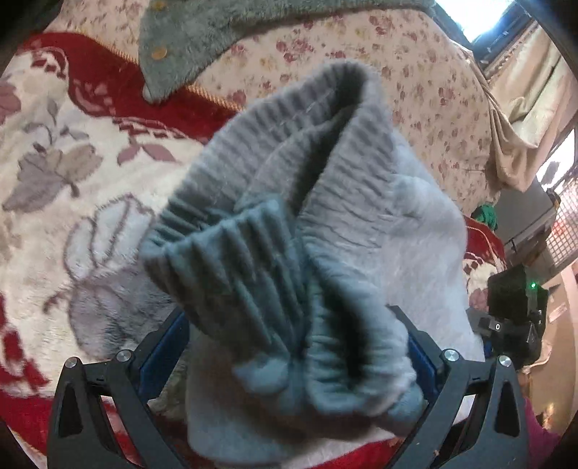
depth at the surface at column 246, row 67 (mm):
283
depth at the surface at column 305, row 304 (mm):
72
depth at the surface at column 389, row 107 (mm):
379
